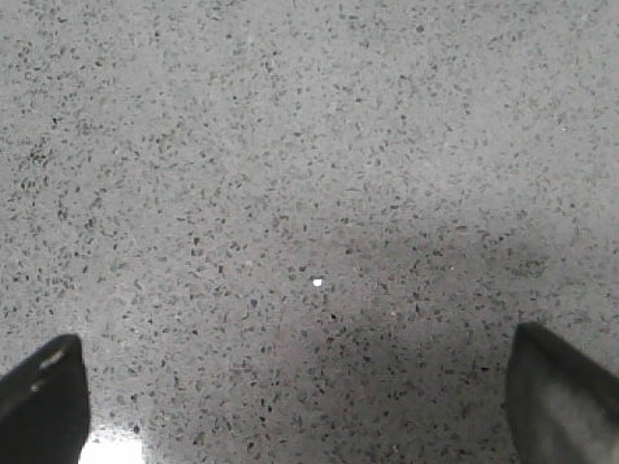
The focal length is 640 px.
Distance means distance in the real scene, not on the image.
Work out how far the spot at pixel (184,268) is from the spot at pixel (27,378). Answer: 15.4 cm
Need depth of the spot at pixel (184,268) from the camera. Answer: 24.8 cm
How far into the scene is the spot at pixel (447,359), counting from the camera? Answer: 24.9 cm
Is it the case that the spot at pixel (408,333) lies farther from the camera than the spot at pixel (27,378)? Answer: yes
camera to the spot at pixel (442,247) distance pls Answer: 25.8 cm
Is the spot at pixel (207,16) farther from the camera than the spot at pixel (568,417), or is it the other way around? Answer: the spot at pixel (207,16)
